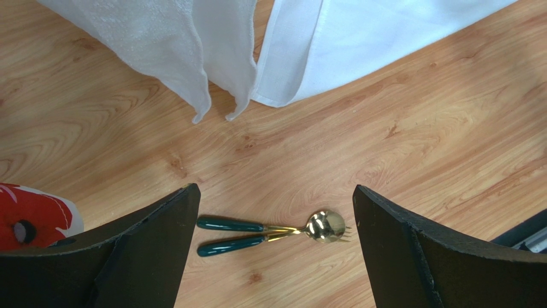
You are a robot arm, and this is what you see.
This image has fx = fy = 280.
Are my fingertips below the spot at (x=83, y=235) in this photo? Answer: No
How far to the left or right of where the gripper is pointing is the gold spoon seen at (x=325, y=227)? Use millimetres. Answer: Right 63 mm
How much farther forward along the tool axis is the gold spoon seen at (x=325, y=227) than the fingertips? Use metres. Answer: 0.079 m
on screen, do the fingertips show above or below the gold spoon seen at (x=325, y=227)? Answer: Above
